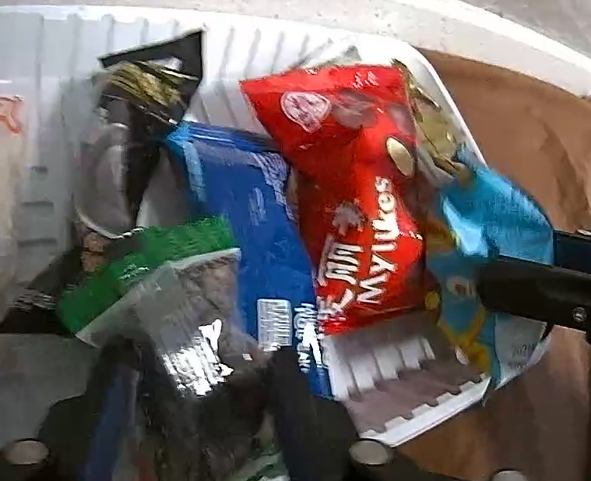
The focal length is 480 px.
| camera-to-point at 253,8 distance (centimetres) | 23.0 |
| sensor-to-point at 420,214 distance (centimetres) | 18.7 |
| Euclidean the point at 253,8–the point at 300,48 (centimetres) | 3.4 |
